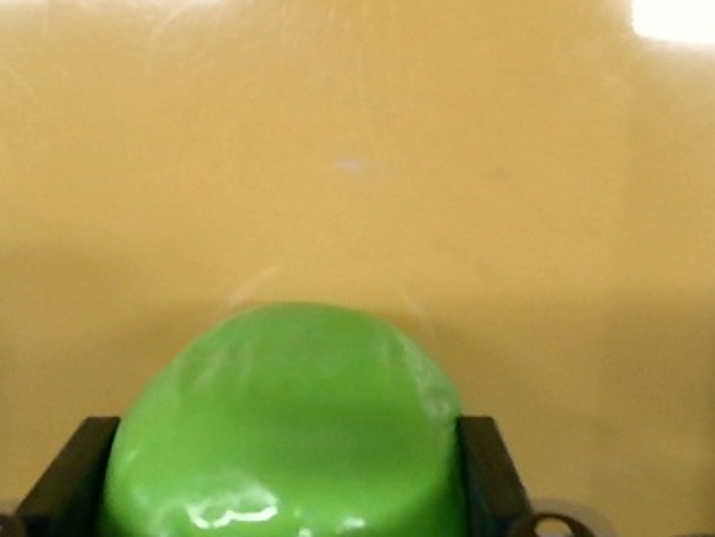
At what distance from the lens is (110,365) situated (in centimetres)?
19.0

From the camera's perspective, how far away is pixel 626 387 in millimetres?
194

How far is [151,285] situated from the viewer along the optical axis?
0.614ft

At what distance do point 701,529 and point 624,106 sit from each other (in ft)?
0.34

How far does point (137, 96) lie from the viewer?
180 mm

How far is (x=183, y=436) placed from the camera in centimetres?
13.0

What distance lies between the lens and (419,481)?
0.13 m

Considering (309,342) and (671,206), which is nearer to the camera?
(309,342)

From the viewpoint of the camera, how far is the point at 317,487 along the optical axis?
124mm

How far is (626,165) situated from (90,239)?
0.420 ft

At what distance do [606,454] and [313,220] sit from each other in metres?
0.09

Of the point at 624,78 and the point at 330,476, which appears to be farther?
the point at 624,78

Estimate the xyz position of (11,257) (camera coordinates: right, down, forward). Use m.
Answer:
(-0.083, -0.003, 0.185)

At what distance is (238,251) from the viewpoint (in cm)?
18.6

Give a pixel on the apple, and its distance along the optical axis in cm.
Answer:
[279,487], 12.3 cm

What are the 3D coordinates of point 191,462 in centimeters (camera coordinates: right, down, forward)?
(-2.6, 3.0, 12.6)
